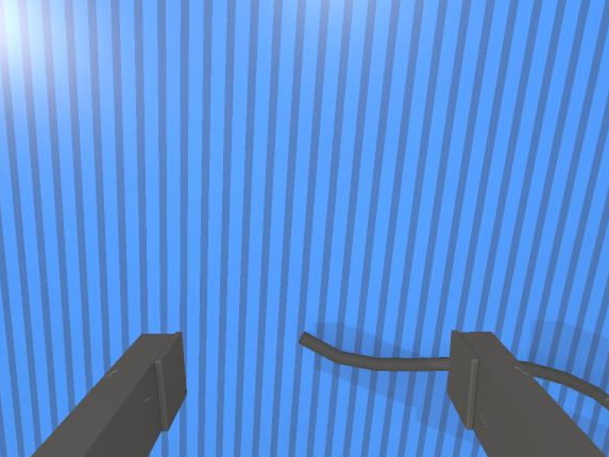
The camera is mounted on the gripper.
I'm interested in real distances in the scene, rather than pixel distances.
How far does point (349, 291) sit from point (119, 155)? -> approx. 11.7cm
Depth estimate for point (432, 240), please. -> approx. 16.7cm
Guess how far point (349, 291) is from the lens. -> approx. 17.4cm
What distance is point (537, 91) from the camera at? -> approx. 15.1cm
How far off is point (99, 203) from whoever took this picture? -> approx. 16.9cm
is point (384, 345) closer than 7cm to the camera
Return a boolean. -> false
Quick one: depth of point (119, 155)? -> approx. 16.4cm
